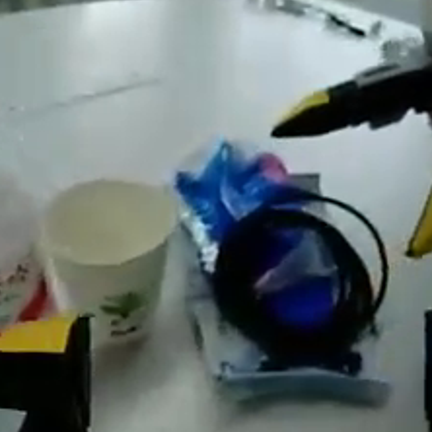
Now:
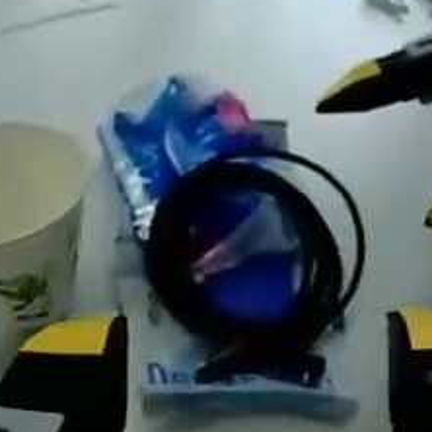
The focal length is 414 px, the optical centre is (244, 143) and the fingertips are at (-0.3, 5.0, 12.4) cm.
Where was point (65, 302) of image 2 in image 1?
[151, 319]
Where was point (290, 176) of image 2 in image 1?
[326, 216]
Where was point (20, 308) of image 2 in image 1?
[116, 323]
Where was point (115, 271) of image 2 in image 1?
[188, 295]
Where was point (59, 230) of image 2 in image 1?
[152, 259]
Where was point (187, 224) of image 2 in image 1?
[245, 256]
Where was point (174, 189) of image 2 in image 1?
[231, 231]
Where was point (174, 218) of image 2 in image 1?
[233, 253]
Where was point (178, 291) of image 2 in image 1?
[239, 308]
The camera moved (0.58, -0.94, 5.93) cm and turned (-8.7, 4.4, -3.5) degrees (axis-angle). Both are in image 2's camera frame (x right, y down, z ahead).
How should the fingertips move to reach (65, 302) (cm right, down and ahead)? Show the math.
Match in image 1: (151, 319)
Lens distortion: noticeable, but triangulation still works here
Without the rotation = (151, 319) rotated by (8.7, -4.4, 3.5) degrees = (114, 245)
Parallax in y = 245 - 302 = -57 px
Pixels from centre = 245 - 143 = 102 px
Depth = (focal length · move down - pixels from centre · move ahead) / parallax = (414 · (-0.94) - 102 · 5.93) / (-57) = (-389.16 - 604.86) / (-57) = -994.02 / (-57) = 17.4 cm
Right of the camera ≈ -8.6 cm
Down from the camera ≈ 7.6 cm
From the fingertips = (right, down, depth) - fingertips = (-8.6, 7.6, 17.4) - (-0.3, 5.0, 12.4) = (-8.3, 2.6, 5.0) cm
Between the fingers? no
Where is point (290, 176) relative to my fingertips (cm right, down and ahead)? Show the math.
Match in image 1: (326, 216)
Lens distortion: too large to triangulate
Depth by eye ≈ 29.6 cm
Right of the camera = (x - centre x) · depth / focal length = (290 - 244) · 29.6 / 414 = 3.3 cm
Down from the camera = (y - centre y) · depth / focal length = (176 - 143) · 29.6 / 414 = 2.4 cm
From the fingertips = (right, down, depth) - fingertips = (3.3, 2.4, 29.6) - (-0.3, 5.0, 12.4) = (3.6, -2.6, 17.2) cm
Between the fingers? no
